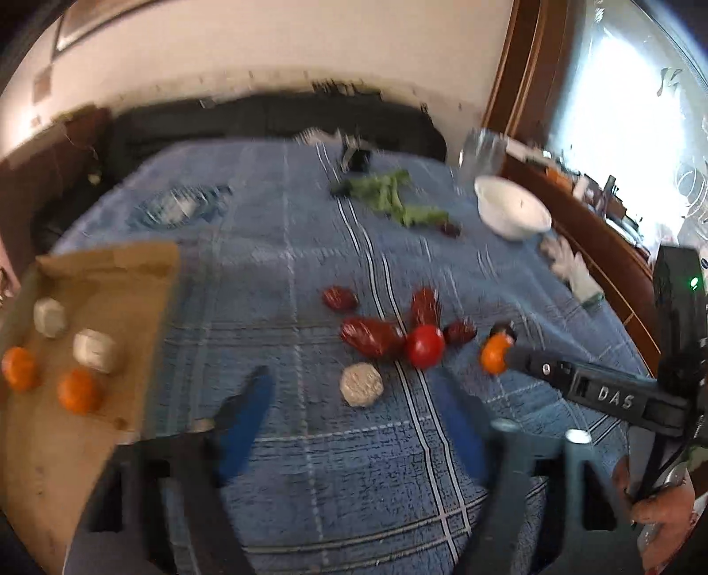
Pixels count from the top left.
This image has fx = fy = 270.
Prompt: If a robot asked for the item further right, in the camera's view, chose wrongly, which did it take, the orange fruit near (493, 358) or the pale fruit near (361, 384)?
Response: the pale fruit

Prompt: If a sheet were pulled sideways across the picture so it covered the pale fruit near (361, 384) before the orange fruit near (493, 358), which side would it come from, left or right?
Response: left

